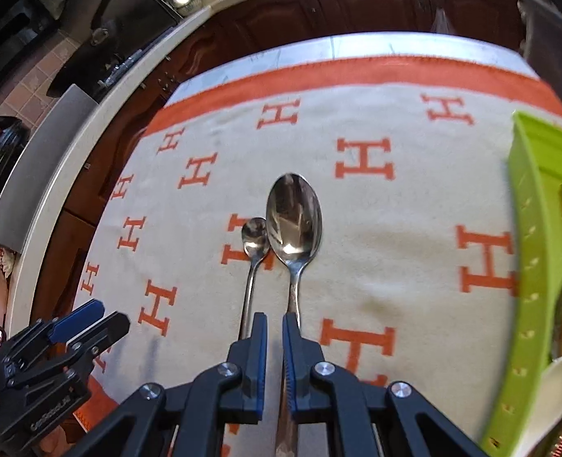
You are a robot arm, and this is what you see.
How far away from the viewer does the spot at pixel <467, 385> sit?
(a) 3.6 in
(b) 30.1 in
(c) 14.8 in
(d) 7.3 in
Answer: (a)
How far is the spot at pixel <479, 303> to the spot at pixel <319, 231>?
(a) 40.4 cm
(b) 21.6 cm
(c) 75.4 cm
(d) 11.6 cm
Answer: (d)
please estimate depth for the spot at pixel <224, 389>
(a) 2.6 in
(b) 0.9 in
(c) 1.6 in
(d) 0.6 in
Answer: (a)
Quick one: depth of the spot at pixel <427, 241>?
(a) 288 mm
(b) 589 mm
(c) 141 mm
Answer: (c)
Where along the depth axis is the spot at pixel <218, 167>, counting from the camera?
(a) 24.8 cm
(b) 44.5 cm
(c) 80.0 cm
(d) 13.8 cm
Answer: (a)
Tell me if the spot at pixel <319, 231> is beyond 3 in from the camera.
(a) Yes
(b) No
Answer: (a)
